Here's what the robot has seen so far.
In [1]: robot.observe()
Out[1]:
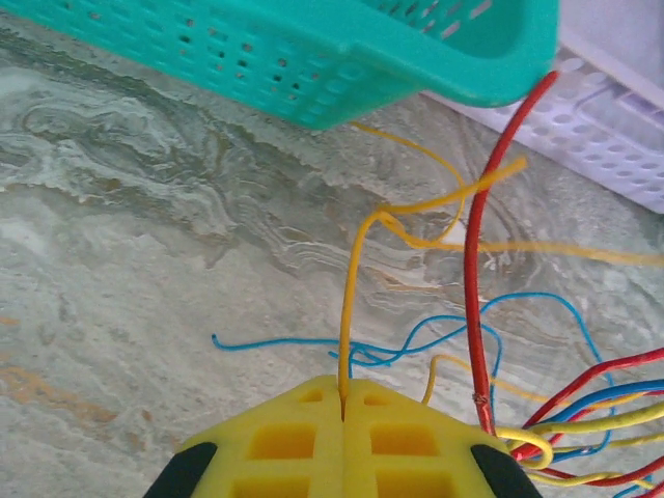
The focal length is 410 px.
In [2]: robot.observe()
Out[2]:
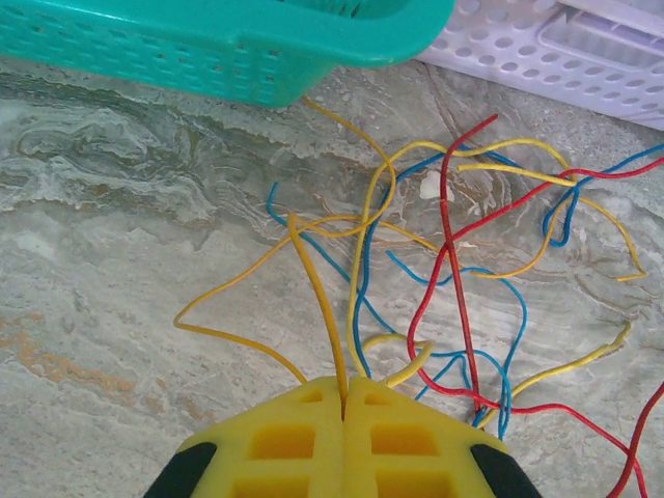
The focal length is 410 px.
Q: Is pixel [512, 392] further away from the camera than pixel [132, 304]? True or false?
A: true
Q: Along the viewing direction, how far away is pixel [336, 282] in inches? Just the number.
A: 8.3
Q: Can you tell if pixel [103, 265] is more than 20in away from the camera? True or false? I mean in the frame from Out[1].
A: false
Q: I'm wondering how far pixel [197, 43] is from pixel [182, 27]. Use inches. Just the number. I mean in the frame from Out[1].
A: 0.3
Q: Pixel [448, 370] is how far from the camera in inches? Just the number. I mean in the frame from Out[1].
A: 8.3
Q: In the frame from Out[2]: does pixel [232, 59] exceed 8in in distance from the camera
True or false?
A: false
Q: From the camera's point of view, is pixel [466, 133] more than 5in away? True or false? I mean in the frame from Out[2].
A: true
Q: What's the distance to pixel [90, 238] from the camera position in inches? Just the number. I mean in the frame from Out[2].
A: 7.2
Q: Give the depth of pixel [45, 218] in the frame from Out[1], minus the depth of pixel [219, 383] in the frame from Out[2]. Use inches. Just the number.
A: -1.3
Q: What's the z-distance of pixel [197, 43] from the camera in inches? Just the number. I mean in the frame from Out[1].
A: 5.5
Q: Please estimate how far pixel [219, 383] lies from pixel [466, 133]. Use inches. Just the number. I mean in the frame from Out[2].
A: 7.6
